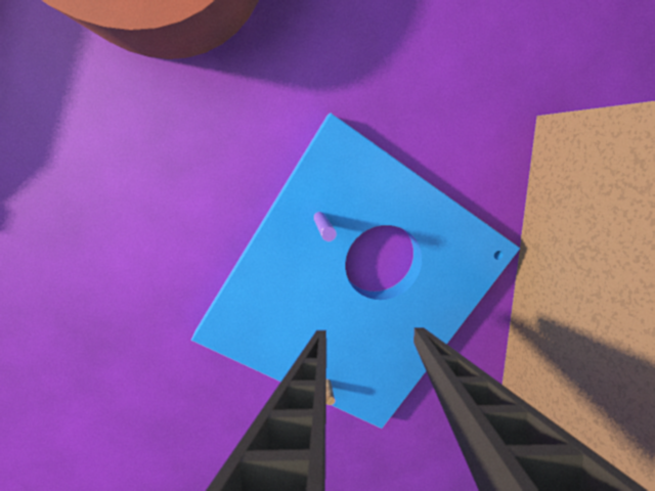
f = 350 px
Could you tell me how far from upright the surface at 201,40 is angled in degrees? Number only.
0

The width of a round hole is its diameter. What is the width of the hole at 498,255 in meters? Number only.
0.006

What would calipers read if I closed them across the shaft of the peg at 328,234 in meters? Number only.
0.007

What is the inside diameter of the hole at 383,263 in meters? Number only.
0.049

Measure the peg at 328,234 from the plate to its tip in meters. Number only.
0.041

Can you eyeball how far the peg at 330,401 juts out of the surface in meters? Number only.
0.018

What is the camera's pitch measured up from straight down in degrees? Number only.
17

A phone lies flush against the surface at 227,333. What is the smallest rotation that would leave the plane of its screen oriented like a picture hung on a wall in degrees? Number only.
90

